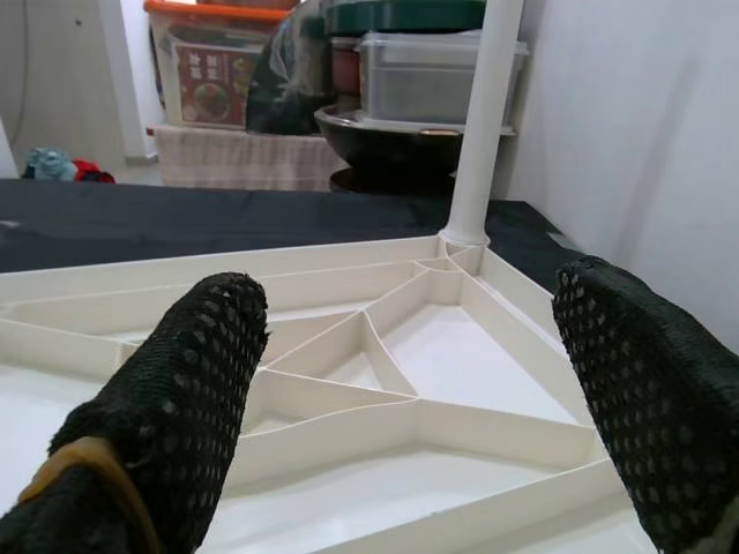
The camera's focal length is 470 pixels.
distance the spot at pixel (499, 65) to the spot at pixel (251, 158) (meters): 0.798
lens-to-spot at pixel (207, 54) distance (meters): 0.998
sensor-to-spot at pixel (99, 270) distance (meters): 0.329
